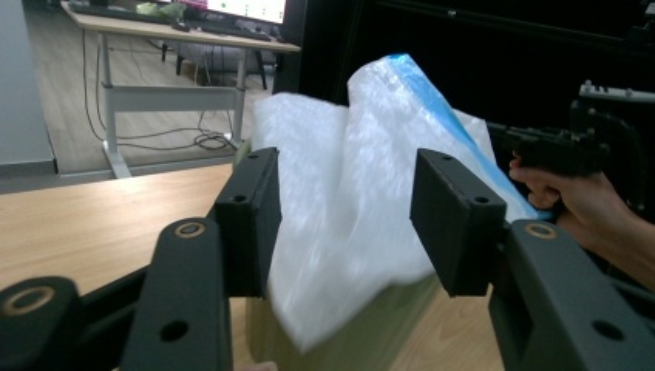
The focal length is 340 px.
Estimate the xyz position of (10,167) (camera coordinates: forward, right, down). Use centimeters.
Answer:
(144.7, -137.9, -7.8)

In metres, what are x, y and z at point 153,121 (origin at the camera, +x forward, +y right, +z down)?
(2.358, -1.227, -0.454)

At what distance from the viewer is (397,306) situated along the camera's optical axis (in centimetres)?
24.2

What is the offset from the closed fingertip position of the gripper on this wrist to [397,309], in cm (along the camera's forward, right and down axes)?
(13.8, 4.7, 9.6)

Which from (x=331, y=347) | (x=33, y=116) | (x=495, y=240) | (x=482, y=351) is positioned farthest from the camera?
(x=33, y=116)

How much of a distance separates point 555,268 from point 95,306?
0.288ft

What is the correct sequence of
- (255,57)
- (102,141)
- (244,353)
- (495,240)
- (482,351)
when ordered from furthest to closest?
(255,57) → (102,141) → (482,351) → (244,353) → (495,240)

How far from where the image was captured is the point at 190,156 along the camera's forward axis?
2020 mm

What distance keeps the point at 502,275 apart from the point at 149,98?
6.774 ft

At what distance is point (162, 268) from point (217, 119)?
8.881 feet

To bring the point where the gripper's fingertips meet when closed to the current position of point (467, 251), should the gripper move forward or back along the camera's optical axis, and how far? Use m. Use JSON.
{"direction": "back", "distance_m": 0.026}

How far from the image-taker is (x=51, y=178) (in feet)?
5.02

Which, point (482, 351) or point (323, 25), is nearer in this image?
point (482, 351)

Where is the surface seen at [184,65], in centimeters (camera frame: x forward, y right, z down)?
(370.2, -158.4, -133.0)

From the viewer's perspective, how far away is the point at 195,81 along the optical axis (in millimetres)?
3402

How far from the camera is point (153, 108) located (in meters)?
1.85

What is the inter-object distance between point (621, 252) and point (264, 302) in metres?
0.35

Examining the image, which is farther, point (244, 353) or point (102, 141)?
point (102, 141)

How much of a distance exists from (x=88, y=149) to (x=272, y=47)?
1.16m

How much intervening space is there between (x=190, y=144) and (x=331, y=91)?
1.00 meters

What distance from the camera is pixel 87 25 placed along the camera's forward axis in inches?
48.25

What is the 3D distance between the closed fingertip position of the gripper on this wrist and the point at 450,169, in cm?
3.3

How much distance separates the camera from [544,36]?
1.05 metres

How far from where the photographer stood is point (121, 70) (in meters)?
3.26

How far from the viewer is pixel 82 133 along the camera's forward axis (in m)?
1.97

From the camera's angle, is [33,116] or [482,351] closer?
[482,351]

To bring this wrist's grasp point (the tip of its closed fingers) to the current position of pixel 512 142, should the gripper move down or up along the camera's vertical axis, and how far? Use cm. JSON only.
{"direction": "up", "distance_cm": 4.3}
